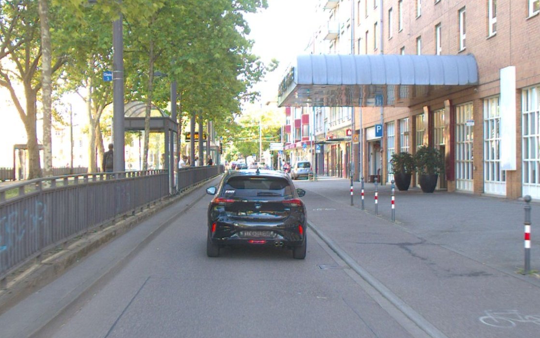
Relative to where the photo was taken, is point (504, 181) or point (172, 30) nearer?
point (172, 30)

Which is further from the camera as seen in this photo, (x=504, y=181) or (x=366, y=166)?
(x=366, y=166)

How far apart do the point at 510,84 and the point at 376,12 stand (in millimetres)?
26765

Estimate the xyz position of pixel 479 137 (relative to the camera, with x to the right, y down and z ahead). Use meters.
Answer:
(8.53, -1.23, 32.13)

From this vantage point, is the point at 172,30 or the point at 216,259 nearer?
the point at 216,259

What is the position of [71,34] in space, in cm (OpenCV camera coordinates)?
(-557, -360, 2197)

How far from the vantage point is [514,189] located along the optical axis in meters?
28.2

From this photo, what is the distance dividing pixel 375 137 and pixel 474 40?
2316cm

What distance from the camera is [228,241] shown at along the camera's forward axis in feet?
40.5

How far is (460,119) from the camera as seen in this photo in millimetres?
35812

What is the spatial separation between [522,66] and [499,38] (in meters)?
2.58

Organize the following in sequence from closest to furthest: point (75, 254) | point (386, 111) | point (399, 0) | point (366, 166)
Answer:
point (75, 254), point (399, 0), point (386, 111), point (366, 166)

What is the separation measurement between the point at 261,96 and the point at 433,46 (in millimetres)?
8933

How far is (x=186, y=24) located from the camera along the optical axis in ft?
80.2

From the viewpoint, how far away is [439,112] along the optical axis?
39.1m

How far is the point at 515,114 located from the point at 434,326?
857 inches

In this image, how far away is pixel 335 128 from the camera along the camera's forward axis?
74909 millimetres

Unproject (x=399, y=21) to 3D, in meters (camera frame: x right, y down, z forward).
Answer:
(7.72, -8.38, 46.99)

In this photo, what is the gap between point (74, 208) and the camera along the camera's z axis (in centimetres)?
1101

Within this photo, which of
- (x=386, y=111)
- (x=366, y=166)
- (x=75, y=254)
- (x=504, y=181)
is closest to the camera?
(x=75, y=254)

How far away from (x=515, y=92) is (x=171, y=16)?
12.5 m

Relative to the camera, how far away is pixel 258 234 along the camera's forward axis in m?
12.4

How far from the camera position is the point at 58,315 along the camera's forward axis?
24.3 ft
